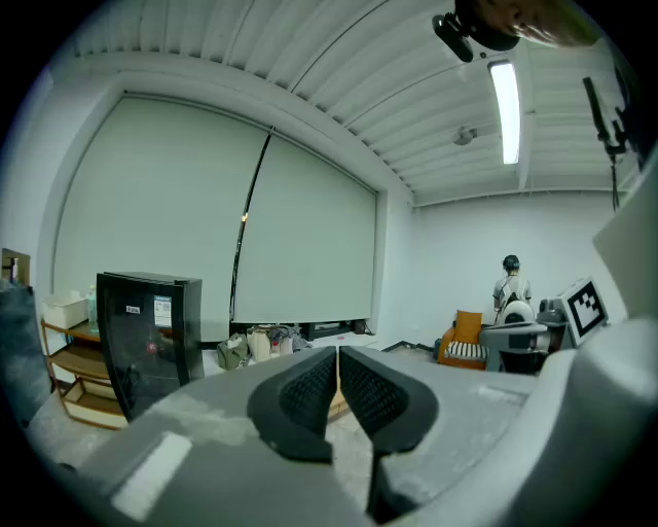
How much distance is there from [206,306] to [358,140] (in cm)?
231.2

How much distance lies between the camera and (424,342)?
7.743 feet

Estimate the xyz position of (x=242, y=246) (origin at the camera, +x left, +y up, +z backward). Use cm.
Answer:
(76.2, 14.8, -117.9)

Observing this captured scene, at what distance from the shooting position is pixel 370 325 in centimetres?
208.3

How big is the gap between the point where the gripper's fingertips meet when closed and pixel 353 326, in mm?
2264

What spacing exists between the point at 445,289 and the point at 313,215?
2.42m

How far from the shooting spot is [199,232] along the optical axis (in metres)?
0.94

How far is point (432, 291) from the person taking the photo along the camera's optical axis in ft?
7.92

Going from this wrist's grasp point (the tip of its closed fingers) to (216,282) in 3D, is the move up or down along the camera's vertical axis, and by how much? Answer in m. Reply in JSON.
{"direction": "down", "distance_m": 0.091}

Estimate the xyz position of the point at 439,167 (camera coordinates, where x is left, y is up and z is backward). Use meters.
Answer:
(-1.510, 1.375, -1.710)

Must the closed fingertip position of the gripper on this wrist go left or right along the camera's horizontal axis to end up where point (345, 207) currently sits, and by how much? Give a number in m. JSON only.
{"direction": "right", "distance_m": 0.156}

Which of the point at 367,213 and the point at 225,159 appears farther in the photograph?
the point at 367,213

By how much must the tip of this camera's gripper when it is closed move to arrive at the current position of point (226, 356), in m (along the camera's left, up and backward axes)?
(0.775, -0.616, -0.773)

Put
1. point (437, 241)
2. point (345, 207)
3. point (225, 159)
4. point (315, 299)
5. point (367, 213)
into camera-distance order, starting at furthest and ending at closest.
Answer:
1. point (437, 241)
2. point (367, 213)
3. point (345, 207)
4. point (315, 299)
5. point (225, 159)

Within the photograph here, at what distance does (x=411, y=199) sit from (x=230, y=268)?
2.94 metres

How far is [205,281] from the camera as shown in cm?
97.6

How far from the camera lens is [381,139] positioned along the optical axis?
149.2cm

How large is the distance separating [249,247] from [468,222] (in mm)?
3168

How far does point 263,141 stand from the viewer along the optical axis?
1170 mm

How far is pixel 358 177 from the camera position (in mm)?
1942

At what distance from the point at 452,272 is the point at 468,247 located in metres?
0.49

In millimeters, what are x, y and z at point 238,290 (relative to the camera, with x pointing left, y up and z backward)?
(802, -226, -1172)

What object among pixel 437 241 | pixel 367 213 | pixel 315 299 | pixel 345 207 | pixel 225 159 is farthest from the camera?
pixel 437 241

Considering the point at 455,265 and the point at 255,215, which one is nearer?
the point at 255,215

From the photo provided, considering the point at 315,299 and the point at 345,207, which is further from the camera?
the point at 345,207

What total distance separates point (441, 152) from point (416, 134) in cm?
45.7

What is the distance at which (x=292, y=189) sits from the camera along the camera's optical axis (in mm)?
1425
